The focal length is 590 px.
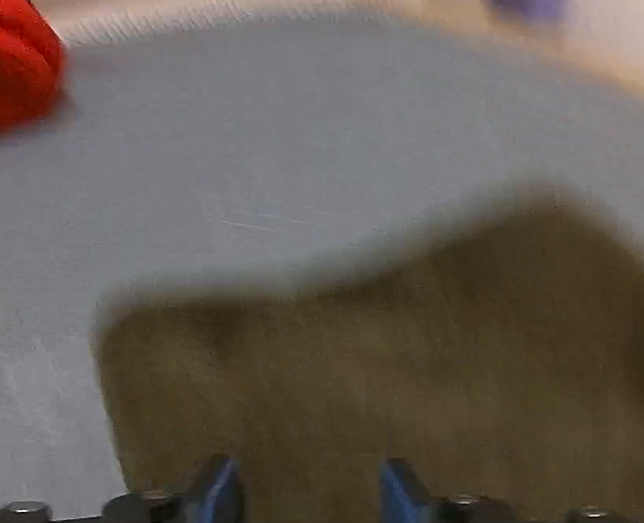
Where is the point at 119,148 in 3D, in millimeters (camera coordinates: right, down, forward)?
(-225, -130, 628)

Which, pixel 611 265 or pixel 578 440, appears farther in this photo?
pixel 611 265

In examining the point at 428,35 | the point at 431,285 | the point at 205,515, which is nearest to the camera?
the point at 205,515

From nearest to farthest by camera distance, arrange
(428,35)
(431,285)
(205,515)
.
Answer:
(205,515), (431,285), (428,35)

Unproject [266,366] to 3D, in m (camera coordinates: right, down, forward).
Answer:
(-0.022, 0.042, 0.233)

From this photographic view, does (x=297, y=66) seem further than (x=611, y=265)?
Yes

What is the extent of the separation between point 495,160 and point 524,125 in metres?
0.147

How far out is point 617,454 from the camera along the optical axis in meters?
0.231

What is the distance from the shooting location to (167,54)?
998 mm

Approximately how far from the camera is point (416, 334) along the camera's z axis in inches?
10.65

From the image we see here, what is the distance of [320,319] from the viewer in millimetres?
268

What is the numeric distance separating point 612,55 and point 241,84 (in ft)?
3.041

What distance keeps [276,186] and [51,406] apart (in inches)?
11.90

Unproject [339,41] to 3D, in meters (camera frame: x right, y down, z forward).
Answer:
(0.034, -0.429, 1.091)

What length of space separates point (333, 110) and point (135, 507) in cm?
68.4

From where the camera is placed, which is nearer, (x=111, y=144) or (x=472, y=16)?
(x=111, y=144)

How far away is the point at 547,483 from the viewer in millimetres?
214

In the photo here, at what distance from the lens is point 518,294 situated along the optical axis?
29.4 cm

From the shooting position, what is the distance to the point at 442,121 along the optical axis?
28.48 inches

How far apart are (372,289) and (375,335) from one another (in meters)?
0.029

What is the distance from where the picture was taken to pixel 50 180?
22.19 inches

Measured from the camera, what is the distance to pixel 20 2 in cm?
64.7

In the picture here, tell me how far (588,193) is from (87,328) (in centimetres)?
49.3
